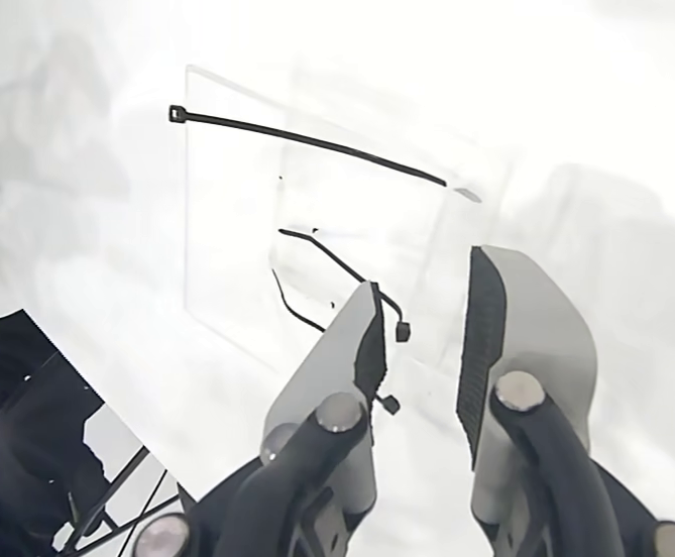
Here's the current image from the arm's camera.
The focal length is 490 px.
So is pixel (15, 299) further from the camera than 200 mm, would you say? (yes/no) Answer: Yes.
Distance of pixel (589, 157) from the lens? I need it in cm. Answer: 12.3 cm.
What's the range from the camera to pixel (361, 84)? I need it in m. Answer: 0.162 m.
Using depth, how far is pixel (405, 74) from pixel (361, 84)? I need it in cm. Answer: 1.8 cm.
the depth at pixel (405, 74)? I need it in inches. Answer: 5.9 in.
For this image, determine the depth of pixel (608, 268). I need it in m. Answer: 0.131 m.
